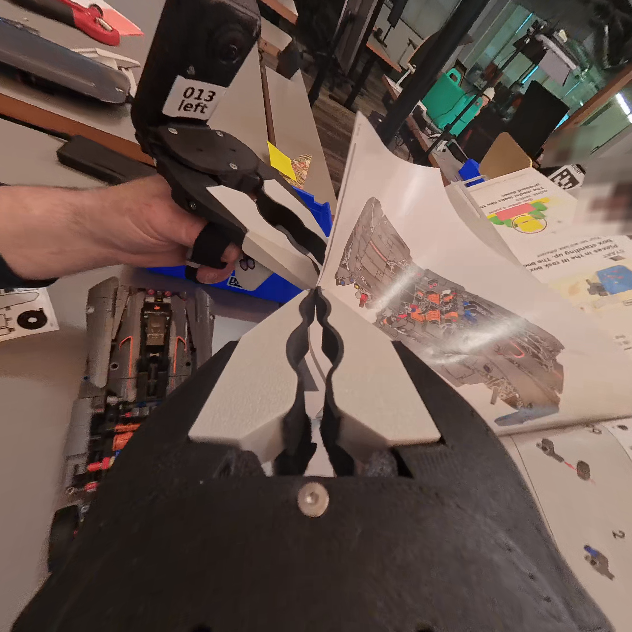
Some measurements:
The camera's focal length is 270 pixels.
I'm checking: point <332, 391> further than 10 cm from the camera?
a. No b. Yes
a
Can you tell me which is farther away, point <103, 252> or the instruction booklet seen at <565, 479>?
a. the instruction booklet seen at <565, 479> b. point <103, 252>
b
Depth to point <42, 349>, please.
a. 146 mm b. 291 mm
b
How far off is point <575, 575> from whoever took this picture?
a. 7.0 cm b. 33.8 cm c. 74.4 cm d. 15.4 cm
d
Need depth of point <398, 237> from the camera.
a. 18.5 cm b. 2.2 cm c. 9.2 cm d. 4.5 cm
a
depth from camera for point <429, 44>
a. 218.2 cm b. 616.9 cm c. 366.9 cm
a
